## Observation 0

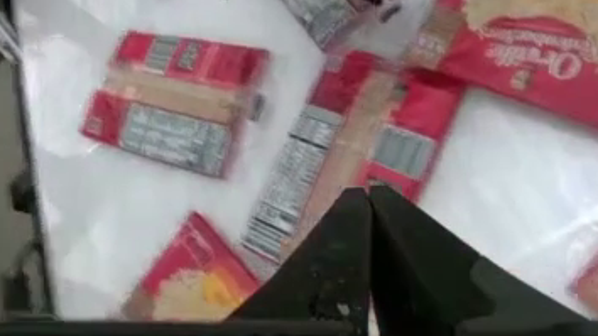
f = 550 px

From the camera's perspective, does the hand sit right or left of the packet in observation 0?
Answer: Left
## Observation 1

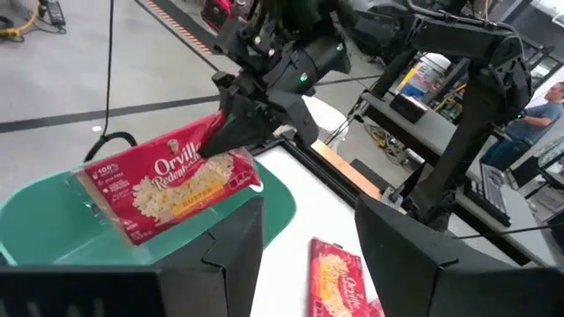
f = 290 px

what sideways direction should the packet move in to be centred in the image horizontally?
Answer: Right
